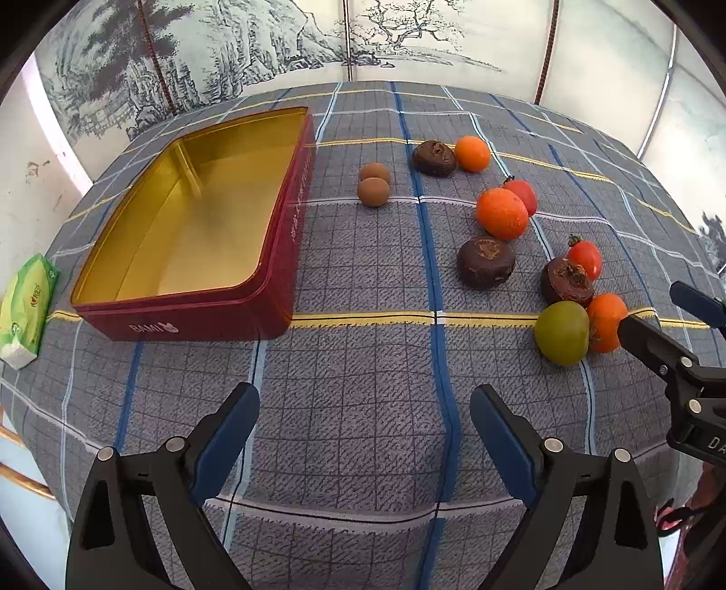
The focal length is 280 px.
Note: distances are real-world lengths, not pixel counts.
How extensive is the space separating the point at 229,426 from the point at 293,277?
4.20 inches

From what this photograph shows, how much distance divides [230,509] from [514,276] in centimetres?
22.6

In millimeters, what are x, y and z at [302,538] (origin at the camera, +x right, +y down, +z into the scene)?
(-29, 108, 95)

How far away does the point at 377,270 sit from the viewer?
179mm

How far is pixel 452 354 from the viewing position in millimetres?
147

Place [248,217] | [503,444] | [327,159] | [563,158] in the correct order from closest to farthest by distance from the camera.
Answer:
1. [503,444]
2. [248,217]
3. [327,159]
4. [563,158]

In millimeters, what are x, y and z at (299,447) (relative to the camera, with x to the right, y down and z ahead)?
(-32, 69, 122)

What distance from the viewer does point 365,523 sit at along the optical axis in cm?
9.9

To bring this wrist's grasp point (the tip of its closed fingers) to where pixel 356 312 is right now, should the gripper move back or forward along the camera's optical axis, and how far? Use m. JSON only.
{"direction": "forward", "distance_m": 0.033}

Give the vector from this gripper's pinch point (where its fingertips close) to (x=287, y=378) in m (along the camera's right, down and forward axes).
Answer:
(-0.041, 0.004, 0.013)

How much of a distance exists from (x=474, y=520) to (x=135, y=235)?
340 mm

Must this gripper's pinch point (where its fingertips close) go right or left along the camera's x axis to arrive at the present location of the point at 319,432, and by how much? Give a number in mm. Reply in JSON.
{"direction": "left", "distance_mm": 22}

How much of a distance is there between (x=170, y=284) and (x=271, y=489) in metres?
0.167

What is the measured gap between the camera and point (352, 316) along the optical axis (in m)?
0.162

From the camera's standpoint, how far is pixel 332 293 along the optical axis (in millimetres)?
171

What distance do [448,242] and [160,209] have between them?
292 mm

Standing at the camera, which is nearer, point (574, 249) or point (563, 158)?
point (574, 249)

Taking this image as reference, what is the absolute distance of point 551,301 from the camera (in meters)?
0.154

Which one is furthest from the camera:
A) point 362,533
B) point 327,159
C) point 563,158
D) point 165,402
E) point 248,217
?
point 563,158

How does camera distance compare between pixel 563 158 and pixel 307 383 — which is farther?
pixel 563 158

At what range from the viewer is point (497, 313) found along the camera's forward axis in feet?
0.524

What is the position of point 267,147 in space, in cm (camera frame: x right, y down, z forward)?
(-11.0, -18.4, 26.9)

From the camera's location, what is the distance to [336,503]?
0.345 ft

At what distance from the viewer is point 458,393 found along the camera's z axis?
5.26 inches

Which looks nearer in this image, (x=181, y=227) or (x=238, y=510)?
(x=238, y=510)

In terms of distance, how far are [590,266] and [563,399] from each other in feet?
0.325

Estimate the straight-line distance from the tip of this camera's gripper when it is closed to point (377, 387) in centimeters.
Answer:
1.2
